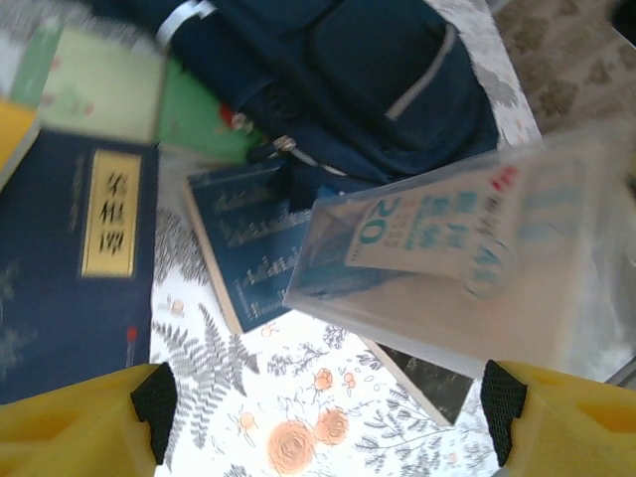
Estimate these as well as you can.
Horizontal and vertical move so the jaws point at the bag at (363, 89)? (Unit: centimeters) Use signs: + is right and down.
(3.4, -4.2)

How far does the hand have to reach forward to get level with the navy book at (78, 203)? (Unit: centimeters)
17.9

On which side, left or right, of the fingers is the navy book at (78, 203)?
left

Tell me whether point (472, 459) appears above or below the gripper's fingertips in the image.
below

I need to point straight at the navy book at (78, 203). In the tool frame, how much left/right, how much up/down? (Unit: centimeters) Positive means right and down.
(-17.0, 2.1)

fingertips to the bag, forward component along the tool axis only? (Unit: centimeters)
29.3

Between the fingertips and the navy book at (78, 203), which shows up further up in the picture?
the navy book at (78, 203)

